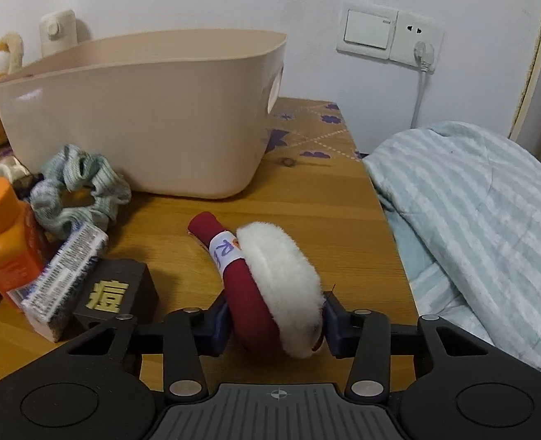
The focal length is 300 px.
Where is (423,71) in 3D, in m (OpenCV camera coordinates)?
(0.247, -0.244, 0.419)

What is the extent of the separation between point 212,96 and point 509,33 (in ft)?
1.81

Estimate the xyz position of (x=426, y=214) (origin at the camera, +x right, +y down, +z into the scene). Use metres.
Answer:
(0.148, -0.006, 0.268)

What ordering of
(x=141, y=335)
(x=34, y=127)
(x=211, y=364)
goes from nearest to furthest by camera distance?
(x=141, y=335) → (x=211, y=364) → (x=34, y=127)

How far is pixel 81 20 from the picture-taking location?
368 millimetres

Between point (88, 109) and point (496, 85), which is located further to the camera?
point (496, 85)

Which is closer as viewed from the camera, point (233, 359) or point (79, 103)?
point (233, 359)

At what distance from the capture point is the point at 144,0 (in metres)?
0.36

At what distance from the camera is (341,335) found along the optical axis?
0.311 ft

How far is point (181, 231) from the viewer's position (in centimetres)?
22.4

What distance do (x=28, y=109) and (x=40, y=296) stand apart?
17.6cm

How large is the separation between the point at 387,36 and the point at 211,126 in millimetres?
365

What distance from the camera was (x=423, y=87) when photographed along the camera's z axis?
1.457 feet

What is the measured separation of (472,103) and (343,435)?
0.60 m

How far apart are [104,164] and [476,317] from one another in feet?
1.06

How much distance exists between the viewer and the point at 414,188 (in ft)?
0.96

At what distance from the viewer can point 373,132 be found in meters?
0.51

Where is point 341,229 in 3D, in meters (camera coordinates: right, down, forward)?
(0.055, 0.007, 0.237)

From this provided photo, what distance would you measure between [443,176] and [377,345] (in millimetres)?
282

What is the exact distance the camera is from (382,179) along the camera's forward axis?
0.31 meters

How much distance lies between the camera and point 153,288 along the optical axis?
0.553 ft

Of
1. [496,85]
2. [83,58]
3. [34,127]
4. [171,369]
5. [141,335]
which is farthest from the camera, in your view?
[496,85]

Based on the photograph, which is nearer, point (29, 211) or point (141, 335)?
point (141, 335)
